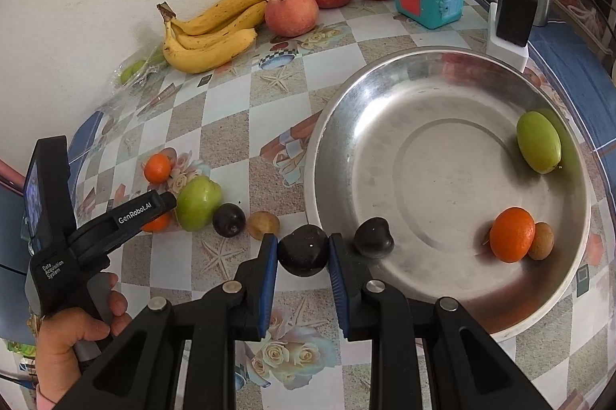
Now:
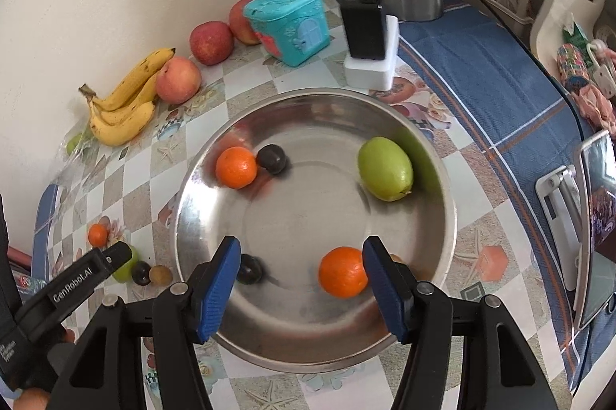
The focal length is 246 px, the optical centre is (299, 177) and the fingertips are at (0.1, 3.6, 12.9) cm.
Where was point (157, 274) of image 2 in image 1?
[266, 220]
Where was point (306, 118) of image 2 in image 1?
[458, 77]
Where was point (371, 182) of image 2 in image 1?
[529, 151]
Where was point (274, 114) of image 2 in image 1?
[432, 64]
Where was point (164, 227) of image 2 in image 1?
[270, 164]
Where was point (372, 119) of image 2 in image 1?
[522, 96]
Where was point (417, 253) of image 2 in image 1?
[557, 227]
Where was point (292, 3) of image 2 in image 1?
out of view
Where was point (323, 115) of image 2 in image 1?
[475, 78]
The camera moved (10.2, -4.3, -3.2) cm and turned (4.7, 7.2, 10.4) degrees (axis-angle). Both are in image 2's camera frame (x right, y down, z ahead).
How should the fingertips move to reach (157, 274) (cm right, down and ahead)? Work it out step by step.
Same point in image 1: (266, 220)
Lens distortion: too large to triangulate
Estimated depth ≈ 20.2 cm
Right of the camera ≈ -14.1 cm
Down from the camera ≈ 9.6 cm
From the fingertips = (right, down, depth) - fingertips = (-14.1, 9.6, 20.2) - (0.1, 3.6, 12.9) = (-14.2, 6.0, 7.3) cm
Between the fingers? no
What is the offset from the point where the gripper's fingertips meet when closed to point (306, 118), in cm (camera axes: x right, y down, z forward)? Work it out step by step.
Same point in image 1: (458, 77)
Lens distortion: too large to triangulate
Estimated depth ≈ 23.3 cm
Right of the camera ≈ 0.6 cm
Down from the camera ≈ -5.8 cm
From the fingertips = (right, down, depth) - fingertips = (0.6, -5.8, 23.3) - (0.1, 3.6, 12.9) = (0.5, -9.4, 10.4) cm
Between the fingers? no
